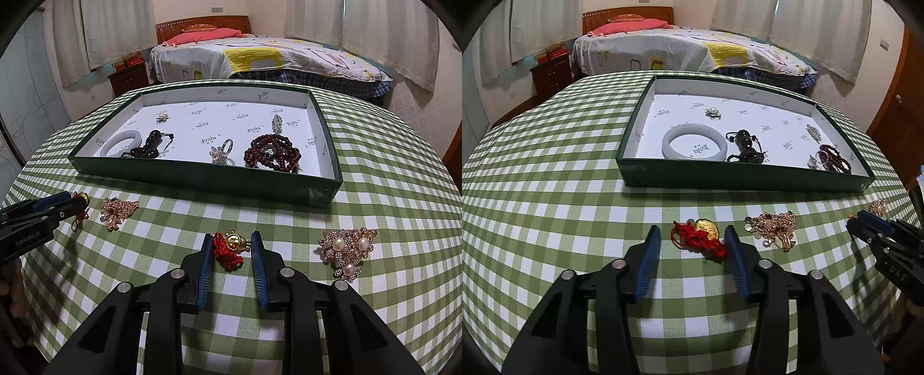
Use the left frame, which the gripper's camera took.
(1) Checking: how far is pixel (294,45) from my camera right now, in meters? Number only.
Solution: 0.785
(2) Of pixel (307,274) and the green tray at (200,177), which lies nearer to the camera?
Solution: pixel (307,274)
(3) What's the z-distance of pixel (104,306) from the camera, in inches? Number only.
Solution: 1.9
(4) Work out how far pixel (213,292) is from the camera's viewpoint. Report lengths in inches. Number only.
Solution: 4.1
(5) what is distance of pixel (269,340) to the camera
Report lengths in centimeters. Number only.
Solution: 8.0
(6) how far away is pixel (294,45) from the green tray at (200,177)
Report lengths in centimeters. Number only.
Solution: 114.2
